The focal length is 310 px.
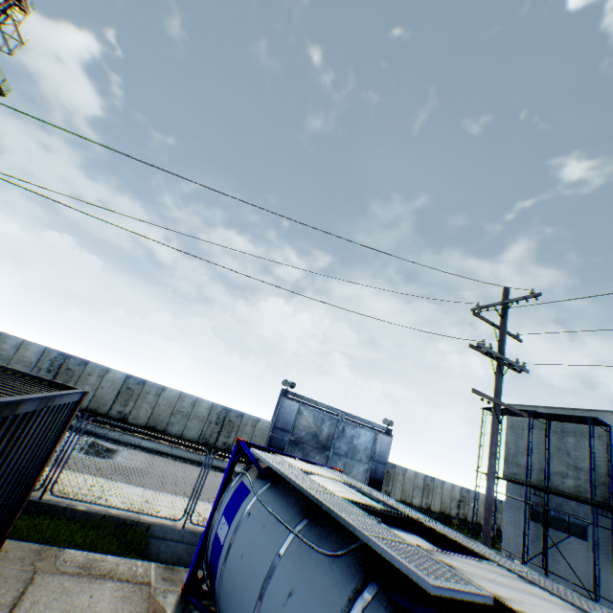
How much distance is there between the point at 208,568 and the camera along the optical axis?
5930 mm

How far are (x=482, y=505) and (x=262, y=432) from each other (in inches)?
991

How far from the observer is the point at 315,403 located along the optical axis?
26.3 metres

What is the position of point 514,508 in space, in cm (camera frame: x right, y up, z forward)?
(1371, -1327, 2017)

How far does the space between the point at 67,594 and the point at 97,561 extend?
46.1 inches

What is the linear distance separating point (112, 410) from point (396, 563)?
74.2 ft

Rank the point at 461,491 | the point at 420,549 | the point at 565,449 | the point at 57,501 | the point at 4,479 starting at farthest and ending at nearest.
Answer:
the point at 461,491, the point at 565,449, the point at 57,501, the point at 4,479, the point at 420,549

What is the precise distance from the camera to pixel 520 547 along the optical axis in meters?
19.0

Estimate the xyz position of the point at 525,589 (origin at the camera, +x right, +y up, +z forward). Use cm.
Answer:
(205, -265, 287)

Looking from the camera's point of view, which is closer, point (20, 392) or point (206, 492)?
point (20, 392)

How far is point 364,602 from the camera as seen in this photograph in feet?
8.96

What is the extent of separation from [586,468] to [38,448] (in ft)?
82.9

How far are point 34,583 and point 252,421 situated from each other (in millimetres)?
18863

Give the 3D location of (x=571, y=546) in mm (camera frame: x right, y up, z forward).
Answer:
(14757, -13369, 17078)

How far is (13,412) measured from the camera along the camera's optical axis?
3.44 m

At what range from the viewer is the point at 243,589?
416 centimetres

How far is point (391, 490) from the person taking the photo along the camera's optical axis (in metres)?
27.5

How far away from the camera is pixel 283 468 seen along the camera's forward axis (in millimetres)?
5180

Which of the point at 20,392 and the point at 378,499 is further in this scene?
the point at 378,499

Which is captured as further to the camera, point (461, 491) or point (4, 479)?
point (461, 491)

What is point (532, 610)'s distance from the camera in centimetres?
235

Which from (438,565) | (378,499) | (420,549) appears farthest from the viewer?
(378,499)

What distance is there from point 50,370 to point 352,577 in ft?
75.8
